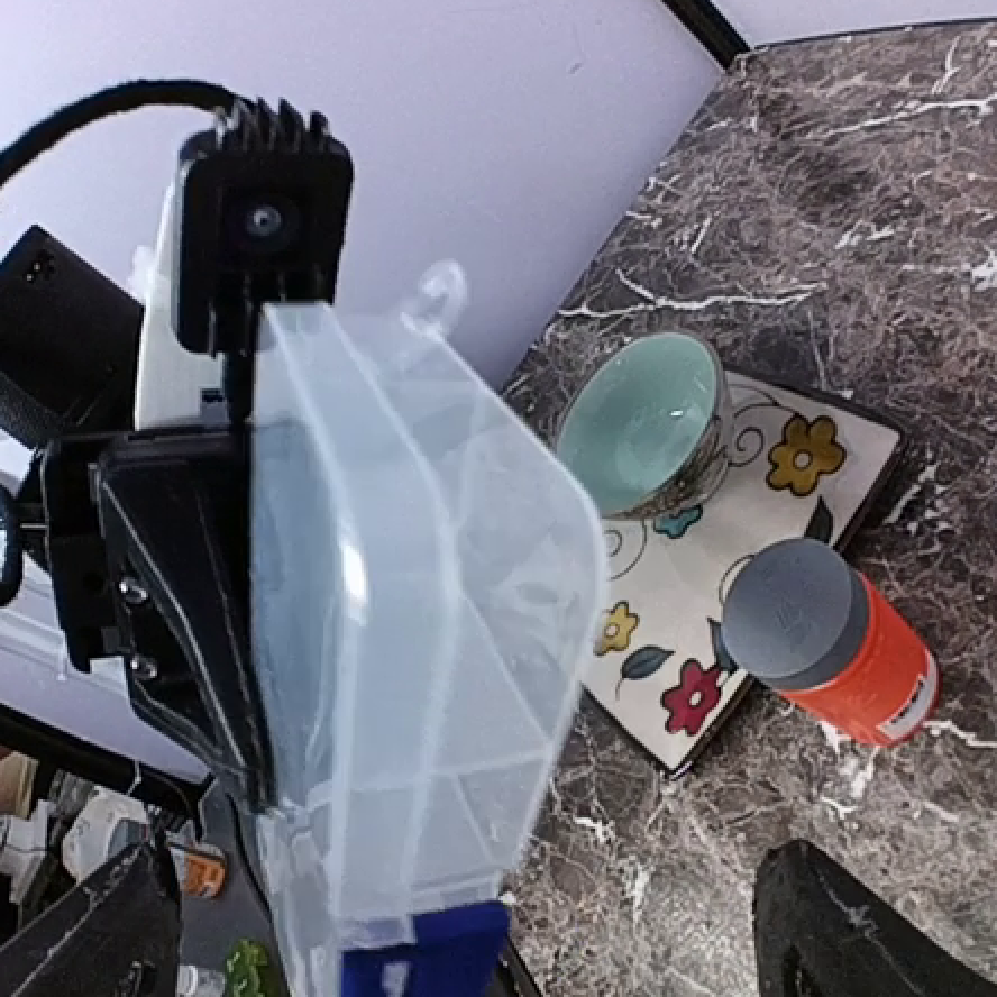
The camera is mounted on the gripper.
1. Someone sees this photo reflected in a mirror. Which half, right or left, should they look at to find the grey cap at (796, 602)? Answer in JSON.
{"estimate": "left"}
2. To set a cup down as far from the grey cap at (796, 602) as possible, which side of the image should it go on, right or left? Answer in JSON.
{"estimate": "left"}
